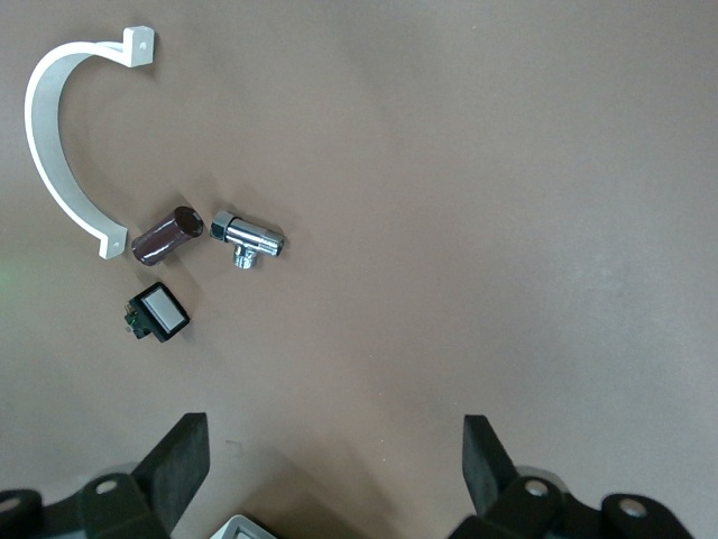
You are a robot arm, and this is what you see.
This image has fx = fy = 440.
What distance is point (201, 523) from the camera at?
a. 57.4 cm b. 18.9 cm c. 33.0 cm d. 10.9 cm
a
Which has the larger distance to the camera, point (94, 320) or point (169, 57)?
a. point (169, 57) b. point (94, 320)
b
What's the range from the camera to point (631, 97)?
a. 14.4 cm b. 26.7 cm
b
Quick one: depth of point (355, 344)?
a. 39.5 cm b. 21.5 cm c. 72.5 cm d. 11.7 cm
a
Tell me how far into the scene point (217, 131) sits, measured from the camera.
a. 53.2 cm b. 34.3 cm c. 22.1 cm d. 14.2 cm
b
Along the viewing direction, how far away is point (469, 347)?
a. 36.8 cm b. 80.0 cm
a
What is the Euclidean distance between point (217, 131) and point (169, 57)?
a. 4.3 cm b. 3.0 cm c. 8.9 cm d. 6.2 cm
d
